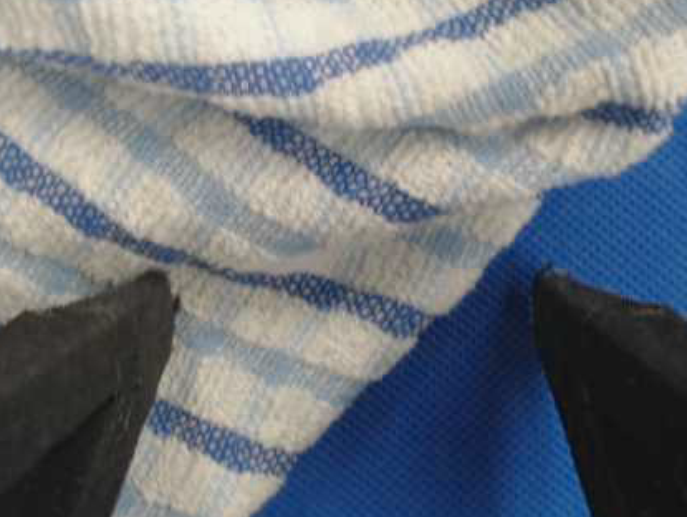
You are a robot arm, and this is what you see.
**Question:** depth of the point at 224,186
Use centimeters. Answer in a sentence.
**Answer:** The camera is 14.4 cm from the point at 224,186.

**Question:** depth of the point at 285,431
Use centimeters. Answer in a sentence.
**Answer:** The camera is 16.1 cm from the point at 285,431.

**Question:** depth of the point at 677,418
Use centimeters. Answer in a sentence.
**Answer:** The camera is 10.6 cm from the point at 677,418.

**Question:** depth of the point at 414,396
Use centimeters. Answer in a sentence.
**Answer:** The camera is 17.3 cm from the point at 414,396.

